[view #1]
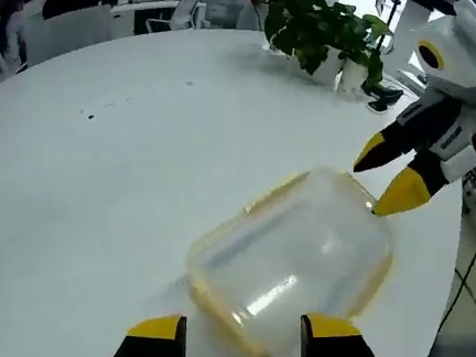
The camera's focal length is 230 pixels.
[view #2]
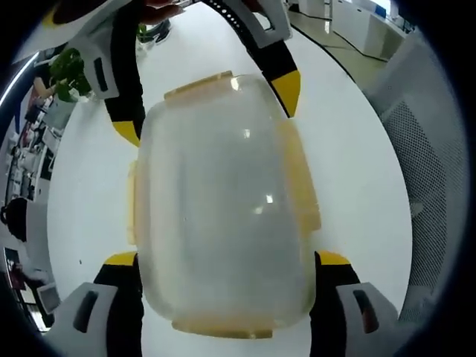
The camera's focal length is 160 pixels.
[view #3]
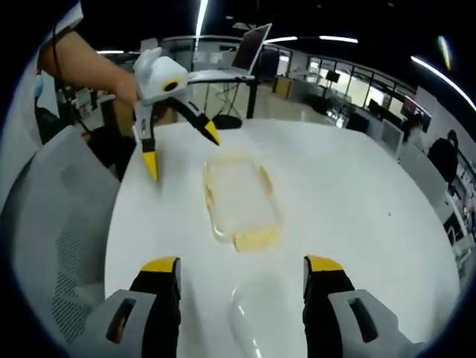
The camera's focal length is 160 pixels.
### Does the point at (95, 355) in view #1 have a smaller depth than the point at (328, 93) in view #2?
Yes.

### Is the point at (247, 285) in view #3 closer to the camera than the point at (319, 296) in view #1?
Yes.

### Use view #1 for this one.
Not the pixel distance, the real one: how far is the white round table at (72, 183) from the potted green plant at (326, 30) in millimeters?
Approximately 612 millimeters.

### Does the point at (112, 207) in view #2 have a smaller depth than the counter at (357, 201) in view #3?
Yes.

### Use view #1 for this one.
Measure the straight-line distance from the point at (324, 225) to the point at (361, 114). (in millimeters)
Approximately 416 millimeters.

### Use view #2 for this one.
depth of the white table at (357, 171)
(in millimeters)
Approximately 131 millimeters.

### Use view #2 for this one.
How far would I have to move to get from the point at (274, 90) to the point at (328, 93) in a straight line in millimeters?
Approximately 143 millimeters.

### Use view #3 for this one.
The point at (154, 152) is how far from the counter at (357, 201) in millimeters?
Approximately 418 millimeters.

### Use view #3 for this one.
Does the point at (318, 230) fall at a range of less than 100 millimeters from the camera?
No.

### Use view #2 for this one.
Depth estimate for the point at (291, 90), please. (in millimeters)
Approximately 87 millimeters.

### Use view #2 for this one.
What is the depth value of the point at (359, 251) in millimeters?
Approximately 110 millimeters.

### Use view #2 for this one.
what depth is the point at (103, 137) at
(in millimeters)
Approximately 259 millimeters.

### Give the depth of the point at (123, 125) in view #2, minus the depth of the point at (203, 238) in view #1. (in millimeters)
-123 millimeters.

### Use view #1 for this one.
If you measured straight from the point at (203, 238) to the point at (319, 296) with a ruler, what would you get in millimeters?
Approximately 129 millimeters.

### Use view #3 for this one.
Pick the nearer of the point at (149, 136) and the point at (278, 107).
The point at (149, 136).

